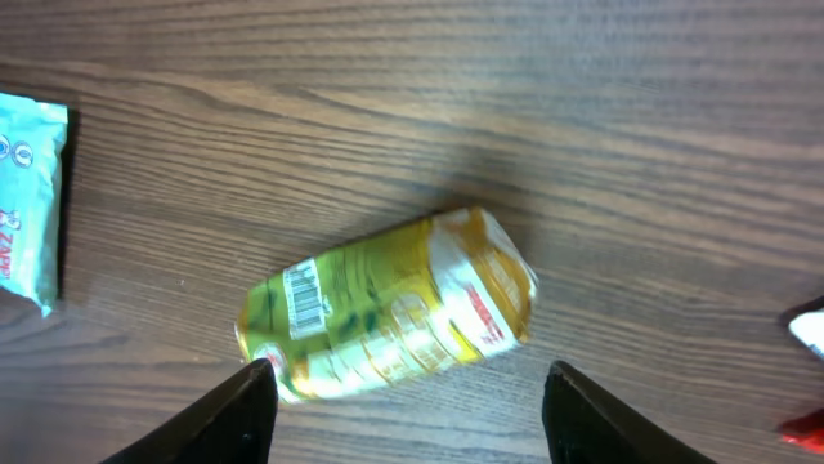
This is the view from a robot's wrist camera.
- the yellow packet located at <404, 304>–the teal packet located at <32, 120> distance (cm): 24.0
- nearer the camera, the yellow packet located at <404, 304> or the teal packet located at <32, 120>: yellow packet
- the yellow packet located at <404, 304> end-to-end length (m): 0.130
